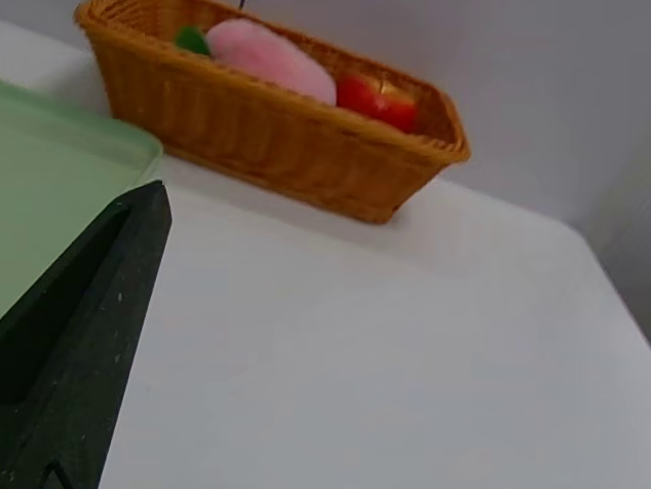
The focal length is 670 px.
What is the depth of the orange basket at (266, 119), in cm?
45.7
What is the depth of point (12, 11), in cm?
61.0
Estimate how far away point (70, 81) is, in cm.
55.5
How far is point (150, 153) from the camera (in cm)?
48.4
